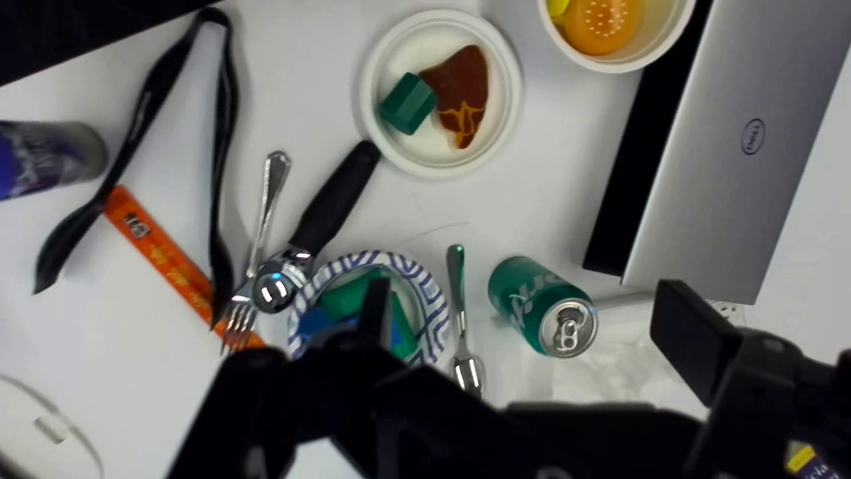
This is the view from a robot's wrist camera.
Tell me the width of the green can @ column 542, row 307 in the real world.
61 millimetres
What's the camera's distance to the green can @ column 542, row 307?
402 millimetres
